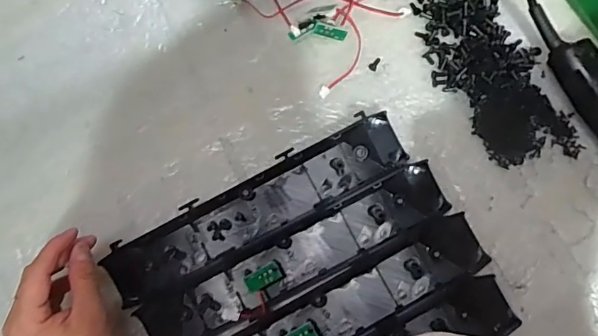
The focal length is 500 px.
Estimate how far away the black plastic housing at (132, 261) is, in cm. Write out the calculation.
Endpoints: (112, 280), (393, 128)
Physical size ~ 27.6 cm
Size in the image = sqrt((393 - 112)**2 + (280 - 128)**2) = 319 px
Distance = focal length * physical size / size in the image = 500 * 27.6 / 319 = 43.3 cm
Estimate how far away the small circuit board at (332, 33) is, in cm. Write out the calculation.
Endpoints: (314, 27), (346, 36)
Physical size ~ 3.1 cm
Size in the image = sqrt((346 - 314)**2 + (36 - 27)**2) = 33 px
Distance = focal length * physical size / size in the image = 500 * 3.1 / 33 = 47.0 cm
